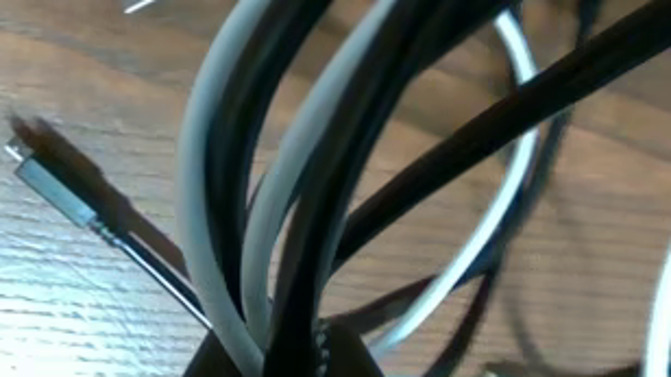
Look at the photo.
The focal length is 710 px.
Less than 0.1 m between the lens and pixel x=55, y=277? No
Of pixel x=661, y=171 and pixel x=188, y=75, which sits deeper in the scene? Answer in a sentence. Of the two, pixel x=661, y=171 and pixel x=188, y=75, the farther is pixel x=661, y=171.
What's the distance between pixel x=661, y=171 and pixel x=650, y=319? Answer in a sentence. The direct distance between pixel x=661, y=171 and pixel x=650, y=319 works out to 0.052 m.
